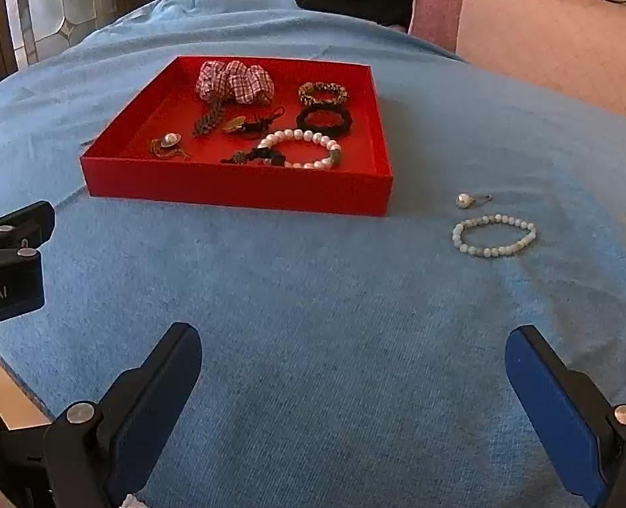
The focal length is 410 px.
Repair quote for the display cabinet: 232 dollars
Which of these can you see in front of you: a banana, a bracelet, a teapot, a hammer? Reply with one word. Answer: Bracelet
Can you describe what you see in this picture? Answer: A red tray holding a scrunchie, bracelets and other small accessories sits on a blue cloth, with a beaded bracelet and a small pearl-like item lying beside it and black gripper parts in the foreground.
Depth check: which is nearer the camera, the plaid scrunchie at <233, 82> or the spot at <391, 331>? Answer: spot at <391, 331>
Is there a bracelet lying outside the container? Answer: Yes, there is.
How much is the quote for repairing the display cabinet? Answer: 232 dollars
